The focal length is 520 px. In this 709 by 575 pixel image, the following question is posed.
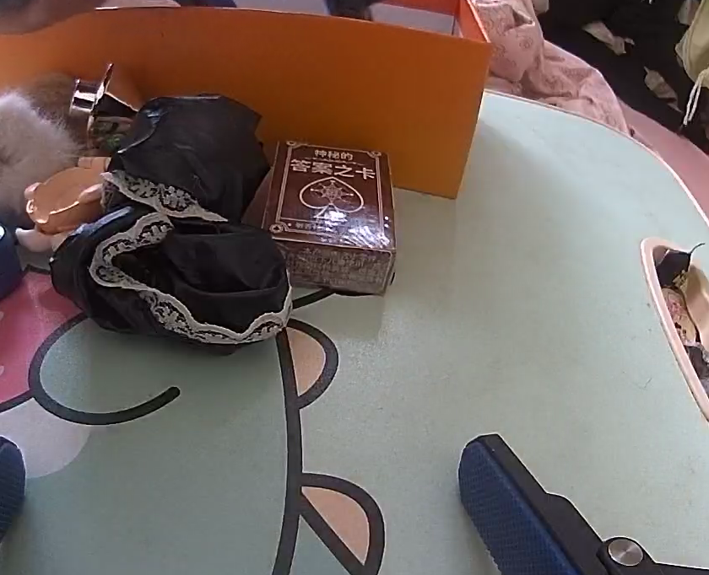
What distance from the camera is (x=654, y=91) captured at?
0.891 m

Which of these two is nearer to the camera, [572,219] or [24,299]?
[24,299]

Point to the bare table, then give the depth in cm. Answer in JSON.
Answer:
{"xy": [495, 309], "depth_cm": 17.5}

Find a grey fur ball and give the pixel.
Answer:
(13, 149)

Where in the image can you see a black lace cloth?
(191, 243)

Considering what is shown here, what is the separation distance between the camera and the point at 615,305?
0.187 metres

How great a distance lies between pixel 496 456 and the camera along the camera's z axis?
10.7 cm

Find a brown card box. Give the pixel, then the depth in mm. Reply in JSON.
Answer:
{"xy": [330, 217], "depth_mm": 167}

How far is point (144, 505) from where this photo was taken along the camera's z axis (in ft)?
0.358

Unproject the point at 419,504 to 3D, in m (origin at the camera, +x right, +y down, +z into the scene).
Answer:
(0.018, 0.053, 0.122)

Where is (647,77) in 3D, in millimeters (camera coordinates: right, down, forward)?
(638, -419, 901)

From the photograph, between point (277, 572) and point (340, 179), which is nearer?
point (277, 572)

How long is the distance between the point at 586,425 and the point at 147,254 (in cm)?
13.9

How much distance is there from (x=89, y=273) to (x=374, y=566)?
10.6cm

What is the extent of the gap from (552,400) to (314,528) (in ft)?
0.270

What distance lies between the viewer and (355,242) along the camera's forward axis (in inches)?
6.31

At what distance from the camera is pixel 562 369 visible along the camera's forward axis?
16.0cm

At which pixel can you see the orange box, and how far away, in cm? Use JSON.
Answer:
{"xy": [241, 74], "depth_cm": 19.0}

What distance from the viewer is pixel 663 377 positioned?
16.4 centimetres

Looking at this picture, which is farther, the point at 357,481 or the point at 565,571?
the point at 357,481

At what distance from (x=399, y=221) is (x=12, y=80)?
0.618 ft

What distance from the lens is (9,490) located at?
3.60 inches
